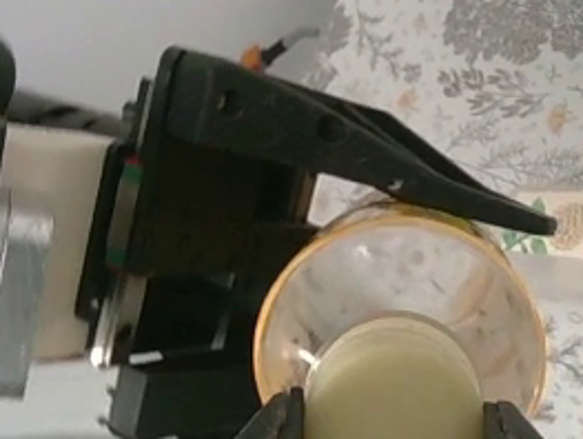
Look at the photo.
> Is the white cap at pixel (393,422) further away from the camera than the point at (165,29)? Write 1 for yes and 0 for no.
0
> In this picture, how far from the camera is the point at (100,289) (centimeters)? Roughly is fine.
The point at (100,289) sits about 25cm away.
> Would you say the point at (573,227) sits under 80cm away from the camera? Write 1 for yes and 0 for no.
1
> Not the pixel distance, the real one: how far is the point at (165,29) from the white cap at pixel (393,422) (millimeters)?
The distance is about 705mm.
